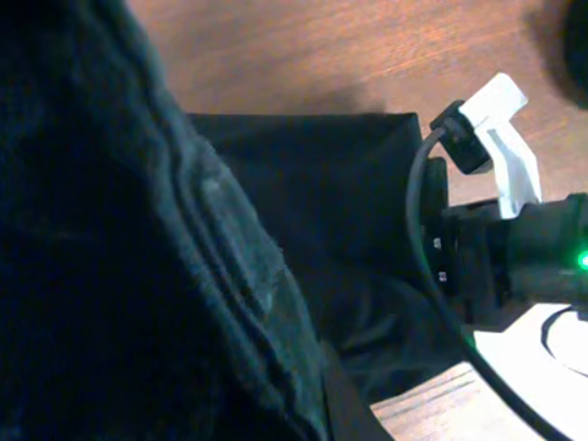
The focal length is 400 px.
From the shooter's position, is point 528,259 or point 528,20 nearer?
point 528,259

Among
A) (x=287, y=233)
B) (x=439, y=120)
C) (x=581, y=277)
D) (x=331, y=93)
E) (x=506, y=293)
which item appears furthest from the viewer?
(x=331, y=93)

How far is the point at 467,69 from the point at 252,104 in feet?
0.62

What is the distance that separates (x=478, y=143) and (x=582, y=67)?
0.21 m

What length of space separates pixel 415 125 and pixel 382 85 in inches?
1.75

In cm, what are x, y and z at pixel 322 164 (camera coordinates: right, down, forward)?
(2.2, -4.3, 30.9)

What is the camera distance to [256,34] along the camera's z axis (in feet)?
1.05

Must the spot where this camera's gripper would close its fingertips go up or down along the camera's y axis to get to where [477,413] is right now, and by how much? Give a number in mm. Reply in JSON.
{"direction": "down", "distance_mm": 131}

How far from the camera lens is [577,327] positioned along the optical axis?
0.35m

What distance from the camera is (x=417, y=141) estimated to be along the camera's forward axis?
0.32 meters

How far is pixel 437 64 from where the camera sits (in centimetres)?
34.0

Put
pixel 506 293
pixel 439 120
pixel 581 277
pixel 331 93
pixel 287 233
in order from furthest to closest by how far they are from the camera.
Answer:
pixel 331 93
pixel 287 233
pixel 439 120
pixel 506 293
pixel 581 277

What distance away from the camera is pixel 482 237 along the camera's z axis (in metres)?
0.21

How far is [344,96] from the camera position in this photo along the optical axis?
1.077 ft

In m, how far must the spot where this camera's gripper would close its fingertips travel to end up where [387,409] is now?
0.27

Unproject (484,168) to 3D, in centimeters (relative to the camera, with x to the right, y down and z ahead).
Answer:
(11.6, -3.2, 23.8)

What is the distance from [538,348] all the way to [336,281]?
0.671 ft

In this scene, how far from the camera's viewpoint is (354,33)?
1.087 ft

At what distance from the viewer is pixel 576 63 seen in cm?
35.1

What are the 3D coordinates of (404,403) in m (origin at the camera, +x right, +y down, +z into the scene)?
(0.092, 0.152, 0.325)

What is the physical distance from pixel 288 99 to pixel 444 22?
0.16m

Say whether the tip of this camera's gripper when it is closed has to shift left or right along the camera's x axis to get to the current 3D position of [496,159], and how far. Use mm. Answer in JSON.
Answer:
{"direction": "right", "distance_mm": 113}

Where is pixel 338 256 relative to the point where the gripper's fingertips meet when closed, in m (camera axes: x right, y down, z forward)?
(0.032, -0.007, 0.200)

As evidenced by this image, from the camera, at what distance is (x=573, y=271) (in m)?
0.19

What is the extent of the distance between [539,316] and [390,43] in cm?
27.2

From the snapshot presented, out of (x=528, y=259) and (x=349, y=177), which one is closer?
(x=528, y=259)

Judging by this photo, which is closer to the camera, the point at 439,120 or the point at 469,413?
the point at 439,120
